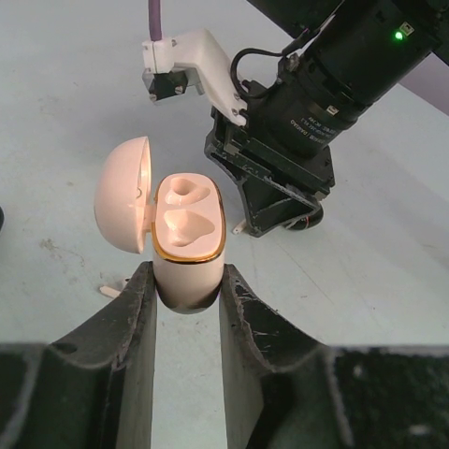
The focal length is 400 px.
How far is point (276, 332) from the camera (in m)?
0.086
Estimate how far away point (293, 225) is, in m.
0.383
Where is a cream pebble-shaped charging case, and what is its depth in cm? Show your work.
Position in the image: (181, 217)
Opposite edges: (109, 155), (220, 278)
Apparent span = √((220 − 109)² + (278 − 155)²) = 166 px
Actual span ≈ 5.2 cm
Depth = focal length × actual span / apparent span = 400 × 5.2 / 166 = 12.5 cm
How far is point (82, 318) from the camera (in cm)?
29.0
